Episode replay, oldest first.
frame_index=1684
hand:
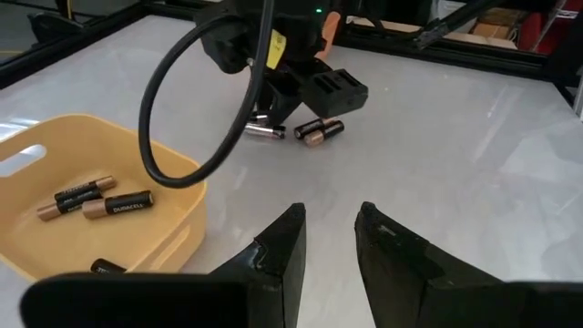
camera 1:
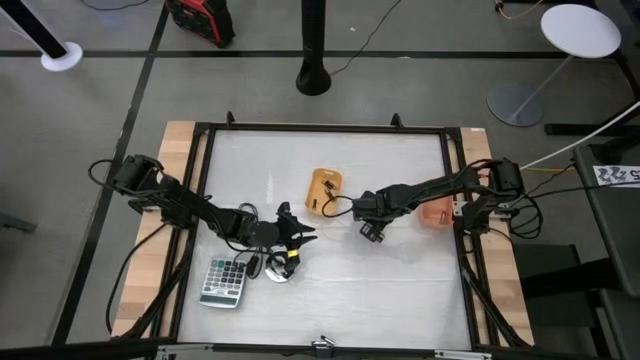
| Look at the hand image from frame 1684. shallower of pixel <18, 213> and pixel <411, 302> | pixel <411, 302> |
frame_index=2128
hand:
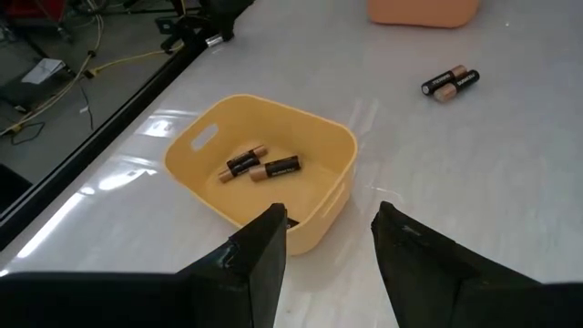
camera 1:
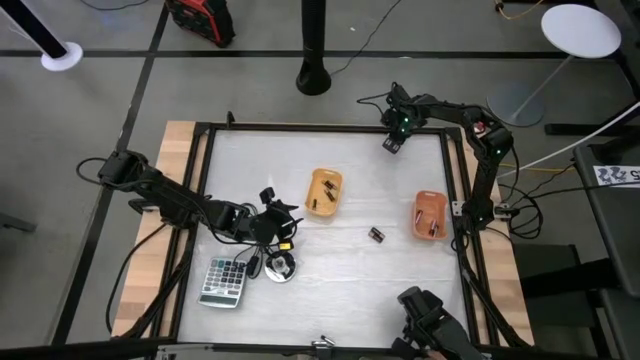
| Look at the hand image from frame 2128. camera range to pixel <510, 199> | 22 cm |
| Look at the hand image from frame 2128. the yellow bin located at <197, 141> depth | 29 cm |
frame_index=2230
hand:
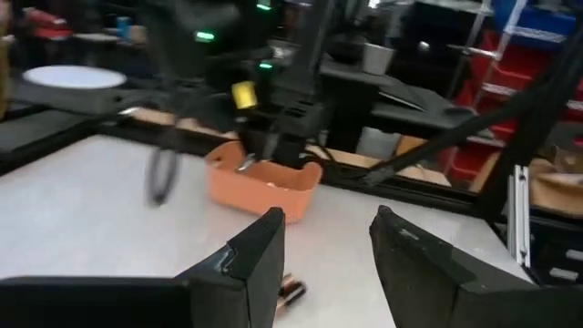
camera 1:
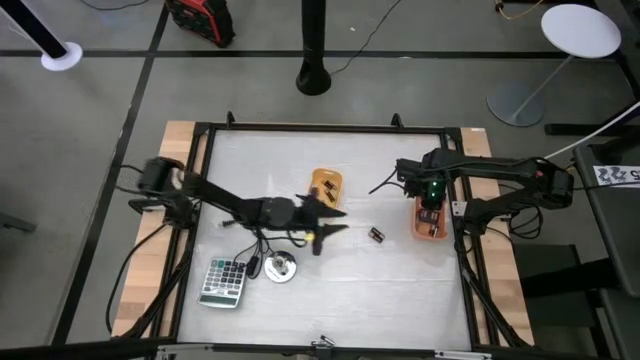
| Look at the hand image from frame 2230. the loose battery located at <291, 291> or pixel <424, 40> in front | the loose battery located at <291, 291> |
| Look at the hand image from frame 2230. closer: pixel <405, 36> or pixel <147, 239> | pixel <147, 239> |
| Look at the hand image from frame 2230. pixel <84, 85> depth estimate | 139 cm |
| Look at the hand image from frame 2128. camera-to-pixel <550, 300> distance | 4 cm |
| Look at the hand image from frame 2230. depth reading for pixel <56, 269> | 28 cm |
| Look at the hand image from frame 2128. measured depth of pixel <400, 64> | 36 cm |
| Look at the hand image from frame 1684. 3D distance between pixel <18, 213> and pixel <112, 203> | 7 cm |
